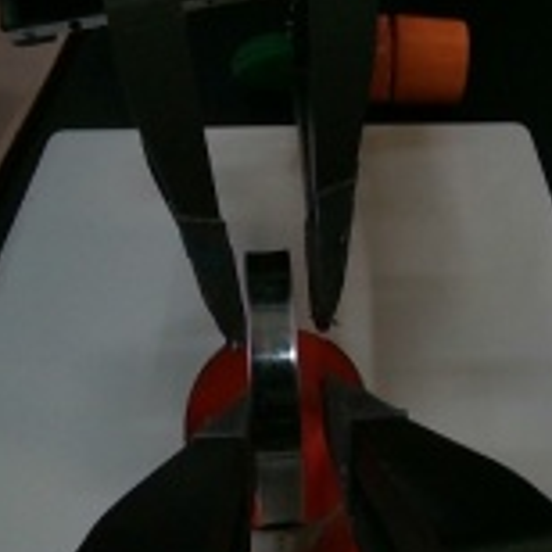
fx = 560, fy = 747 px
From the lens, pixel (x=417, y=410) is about 20.2 centimeters away.
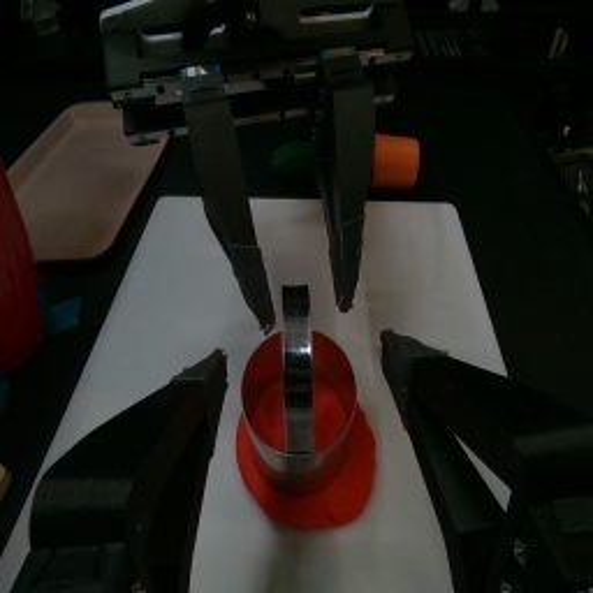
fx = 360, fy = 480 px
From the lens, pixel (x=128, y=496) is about 7.1 centimeters away.
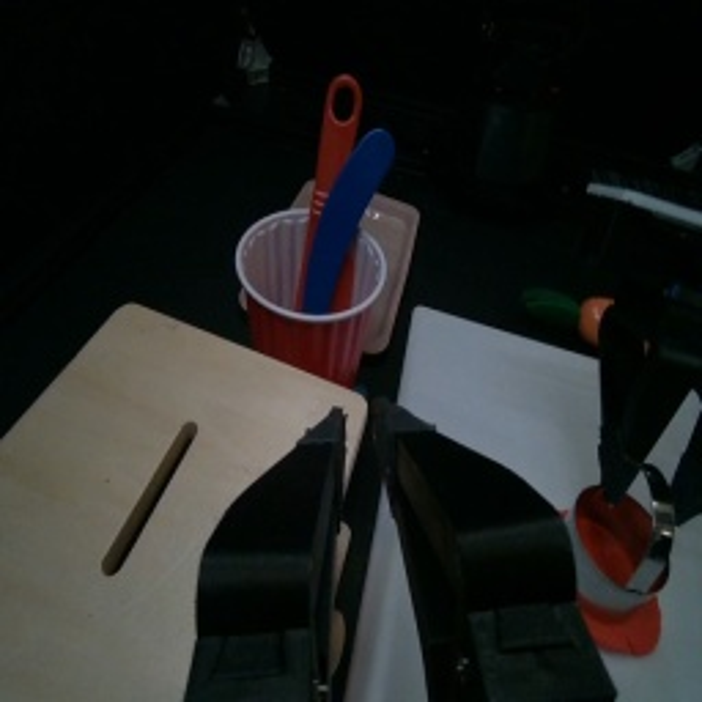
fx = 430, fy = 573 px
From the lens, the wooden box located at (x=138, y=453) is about 18.7 centimeters away.
